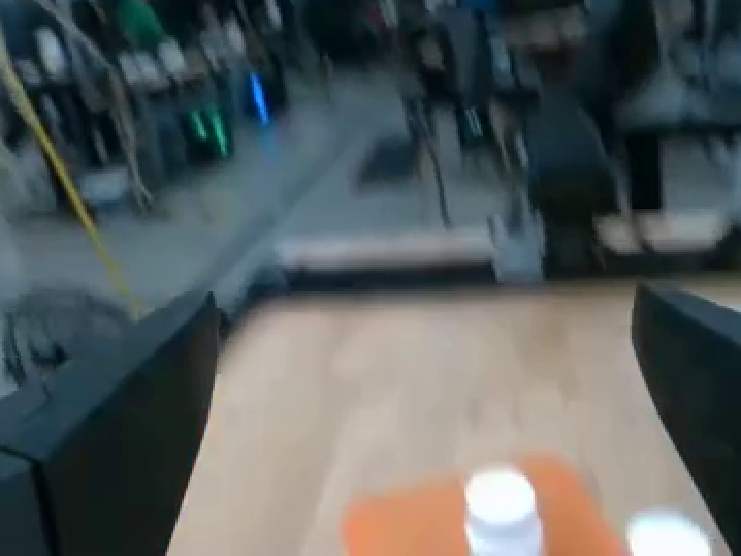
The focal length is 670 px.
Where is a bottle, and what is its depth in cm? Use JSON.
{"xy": [502, 528], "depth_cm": 33.6}
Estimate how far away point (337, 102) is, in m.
5.305
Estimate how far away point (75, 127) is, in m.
4.490
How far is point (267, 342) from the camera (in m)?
0.706
